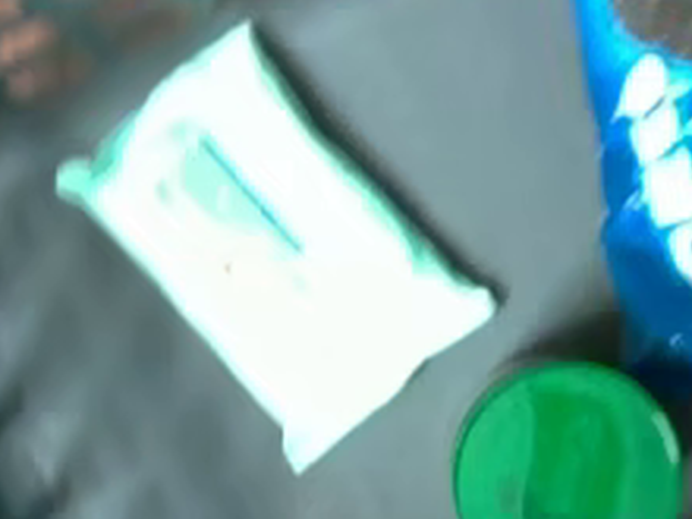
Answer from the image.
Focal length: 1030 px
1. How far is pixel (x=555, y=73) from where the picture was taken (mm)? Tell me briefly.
The camera is 365 mm from pixel (x=555, y=73).
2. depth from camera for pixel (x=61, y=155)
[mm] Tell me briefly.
About 393 mm.
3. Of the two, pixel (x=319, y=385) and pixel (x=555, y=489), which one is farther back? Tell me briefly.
Pixel (x=319, y=385), it's more distant.
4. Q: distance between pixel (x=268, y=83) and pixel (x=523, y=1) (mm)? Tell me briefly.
Close to 93 mm.
